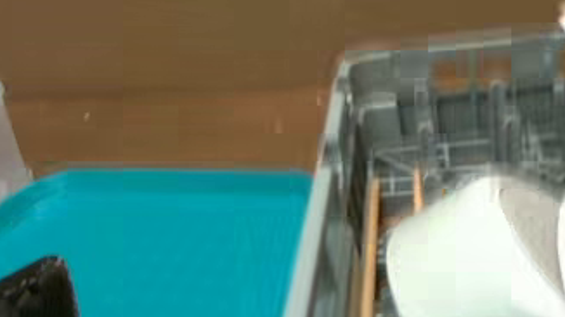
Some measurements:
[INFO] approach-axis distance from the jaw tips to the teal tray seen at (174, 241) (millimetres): 267
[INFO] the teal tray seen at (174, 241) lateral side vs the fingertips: left
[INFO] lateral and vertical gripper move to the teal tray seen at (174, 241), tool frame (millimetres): left: 129, down: 218
